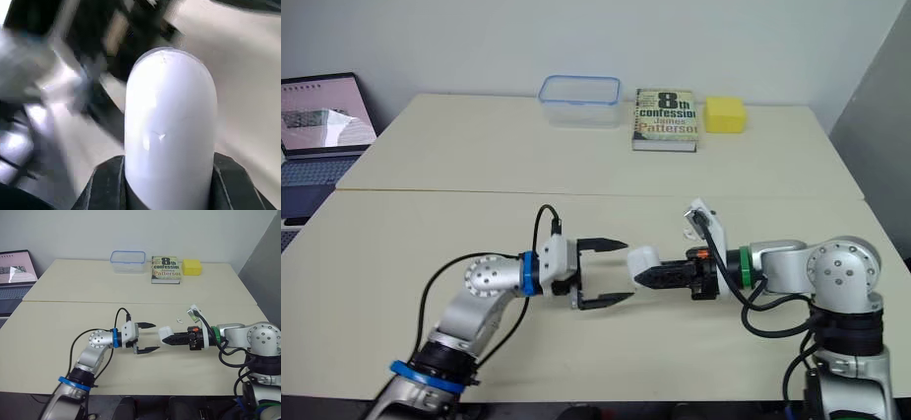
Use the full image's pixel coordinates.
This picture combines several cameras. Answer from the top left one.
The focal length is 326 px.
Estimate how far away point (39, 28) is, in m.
0.151
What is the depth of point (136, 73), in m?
0.075
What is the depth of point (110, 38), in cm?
17.7
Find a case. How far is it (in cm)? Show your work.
Location: (167, 138)
Opposite edges: (124, 152), (213, 156)
Size in the image = sqrt((213 - 124)**2 + (156 - 152)**2) = 89 px
True size ~ 2.0 cm
Distance from the camera = focal length * true size / size in the image = 326 * 2.0 / 89 = 7.3 cm
